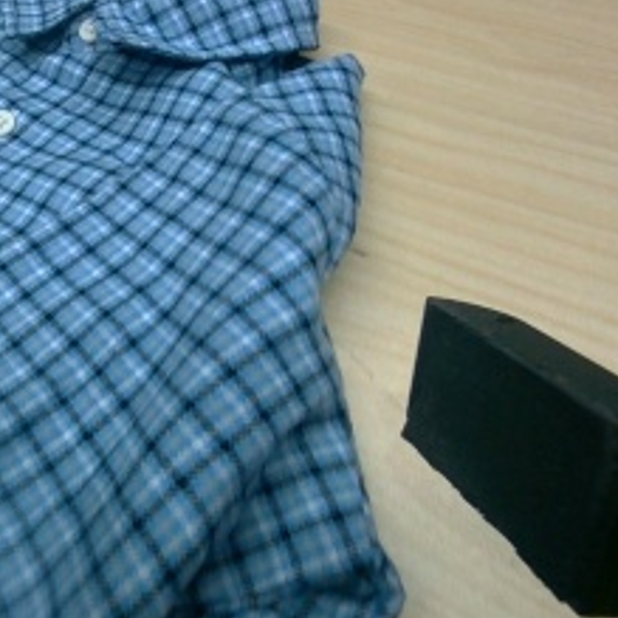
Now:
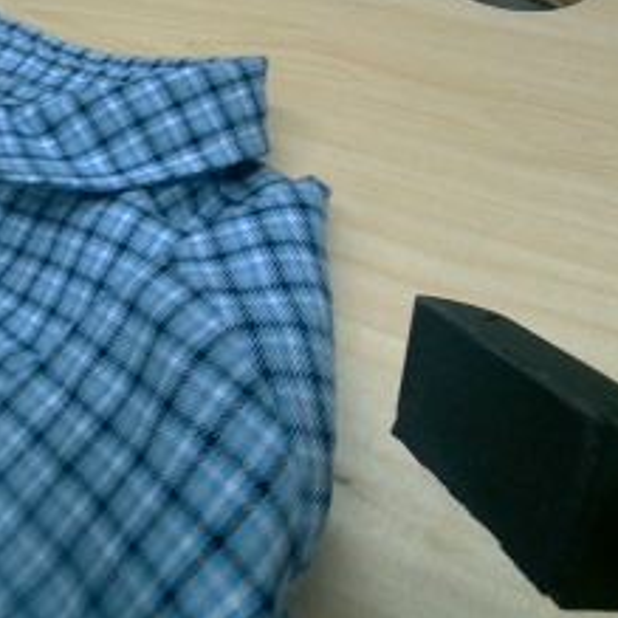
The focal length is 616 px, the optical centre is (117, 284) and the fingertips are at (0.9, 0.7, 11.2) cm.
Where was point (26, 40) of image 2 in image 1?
out of view
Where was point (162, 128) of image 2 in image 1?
[239, 19]
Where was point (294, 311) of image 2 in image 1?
[335, 126]
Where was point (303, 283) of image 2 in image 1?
[342, 113]
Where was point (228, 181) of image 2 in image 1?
[285, 69]
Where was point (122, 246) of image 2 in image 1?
[207, 96]
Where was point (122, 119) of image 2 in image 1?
[210, 12]
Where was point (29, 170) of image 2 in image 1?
[141, 40]
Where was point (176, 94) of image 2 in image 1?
out of view
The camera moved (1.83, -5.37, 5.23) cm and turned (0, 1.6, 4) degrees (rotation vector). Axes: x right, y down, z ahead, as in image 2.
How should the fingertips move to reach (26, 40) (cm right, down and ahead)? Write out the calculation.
In image 1: out of view, so can't triangulate
Depth: about 22.3 cm
Right of the camera = (x - centre x) * depth / focal length = (26 - 117) * 22.3 / 616 = -3.3 cm
Down from the camera = (y - centre y) * depth / focal length = (40 - 284) * 22.3 / 616 = -8.8 cm
Offset = (right, down, depth) - fingertips = (-3.3, -8.8, 22.3) - (0.9, 0.7, 11.2) = (-4.2, -9.5, 11.1) cm
Between the fingers? no
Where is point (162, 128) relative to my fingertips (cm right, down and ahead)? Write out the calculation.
In image 1: (239, 19)
Lens distortion: small
Corrected for the turn = (239, 19) rotated by (0, -1.6, -4) degrees = (203, 13)
Disparity in y = 13 - 128 = -115 px
Pixels from centre = 13 - 284 = -271 px
Depth = (focal length * move down - pixels from centre * move ahead) / disparity = (616 * (-5.37) - (-271) * 5.23) / (-115) = (-3307.92 - (-1417.33)) / (-115) = -1890.59 / (-115) = 16.4 cm
Right of the camera = (x - centre x) * depth / focal length = (162 - 117) * 16.4 / 616 = 1.2 cm
Down from the camera = (y - centre y) * depth / focal length = (128 - 284) * 16.4 / 616 = -4.2 cm
Offset = (right, down, depth) - fingertips = (1.2, -4.2, 16.4) - (0.9, 0.7, 11.2) = (0.3, -4.9, 5.2) cm
Between the fingers? no
